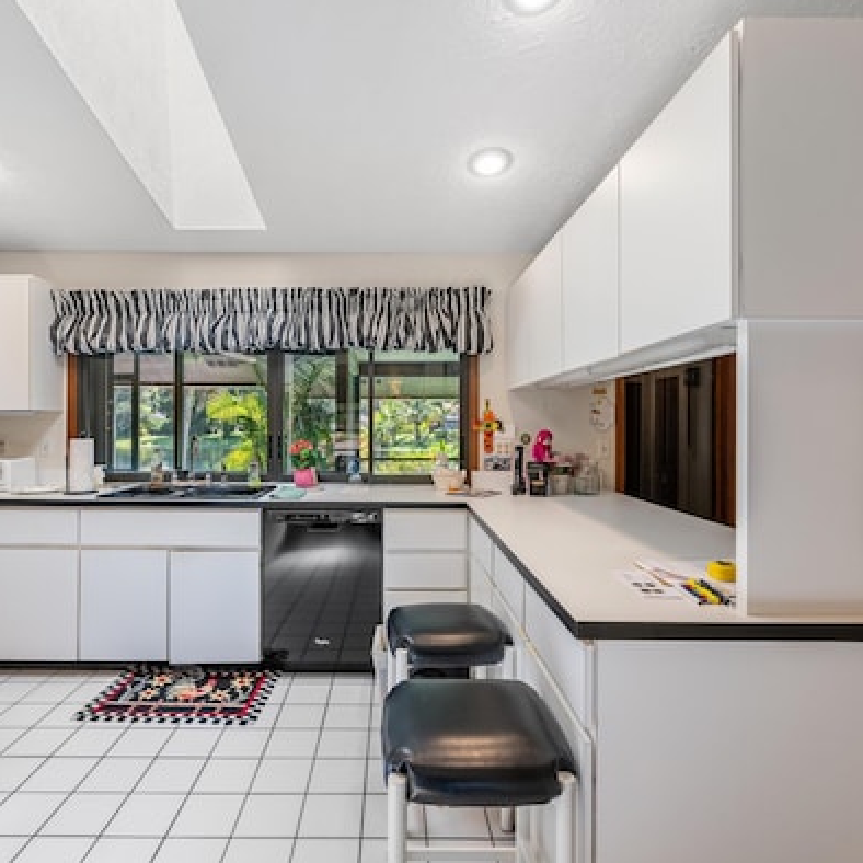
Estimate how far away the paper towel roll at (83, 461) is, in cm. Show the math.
Edge pixels: (81, 436), (81, 493)
Real size ≈ 32.6 cm
Size in pixels = 493 - 436 = 57 px
Focal length ≈ 580 px
Depth = focal length × real size / size in pixels = 580 × 32.6 / 57 = 331.7 cm
